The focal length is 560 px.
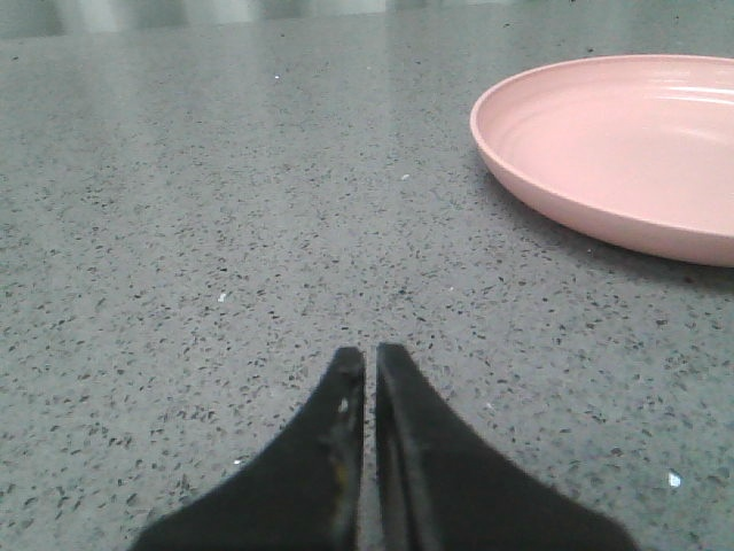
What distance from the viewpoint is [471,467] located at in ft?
0.224

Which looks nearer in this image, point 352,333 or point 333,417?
point 333,417

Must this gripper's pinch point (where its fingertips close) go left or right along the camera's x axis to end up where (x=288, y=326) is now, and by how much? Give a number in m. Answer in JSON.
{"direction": "left", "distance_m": 0.028}

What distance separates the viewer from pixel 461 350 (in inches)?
7.36

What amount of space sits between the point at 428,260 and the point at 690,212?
0.116m

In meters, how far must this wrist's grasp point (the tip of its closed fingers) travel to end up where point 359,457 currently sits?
0.034

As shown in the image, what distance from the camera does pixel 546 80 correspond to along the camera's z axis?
1.074 feet

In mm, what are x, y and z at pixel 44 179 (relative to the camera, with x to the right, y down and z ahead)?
(-178, -40, 315)

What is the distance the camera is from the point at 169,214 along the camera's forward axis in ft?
0.901

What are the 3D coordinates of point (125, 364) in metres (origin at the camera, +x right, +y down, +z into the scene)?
(-0.081, 0.037, 0.191)

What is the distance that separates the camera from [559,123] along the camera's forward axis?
1.051ft

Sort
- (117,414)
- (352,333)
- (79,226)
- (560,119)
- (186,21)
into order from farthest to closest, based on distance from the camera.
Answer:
(186,21), (560,119), (79,226), (352,333), (117,414)

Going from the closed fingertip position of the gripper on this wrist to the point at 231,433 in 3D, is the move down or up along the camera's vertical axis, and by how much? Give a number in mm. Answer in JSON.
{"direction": "down", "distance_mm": 19}

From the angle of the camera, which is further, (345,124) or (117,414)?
(345,124)

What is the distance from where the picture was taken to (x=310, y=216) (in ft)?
0.872

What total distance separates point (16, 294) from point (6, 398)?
0.199 feet

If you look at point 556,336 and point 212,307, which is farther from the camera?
point 212,307

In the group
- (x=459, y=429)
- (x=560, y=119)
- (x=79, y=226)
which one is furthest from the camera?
(x=560, y=119)

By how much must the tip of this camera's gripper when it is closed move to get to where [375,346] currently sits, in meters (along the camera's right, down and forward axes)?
(0.003, -0.001, 0.075)

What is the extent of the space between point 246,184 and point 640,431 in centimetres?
21.4

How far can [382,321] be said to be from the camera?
201mm

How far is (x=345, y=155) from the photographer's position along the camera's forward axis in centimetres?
32.0

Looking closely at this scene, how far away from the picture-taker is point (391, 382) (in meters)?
0.094

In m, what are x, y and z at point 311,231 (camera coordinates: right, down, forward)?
(-0.025, -0.010, 0.254)

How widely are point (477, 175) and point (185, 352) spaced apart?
17.0cm

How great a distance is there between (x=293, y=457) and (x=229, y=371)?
120mm

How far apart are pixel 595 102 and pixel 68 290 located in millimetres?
294
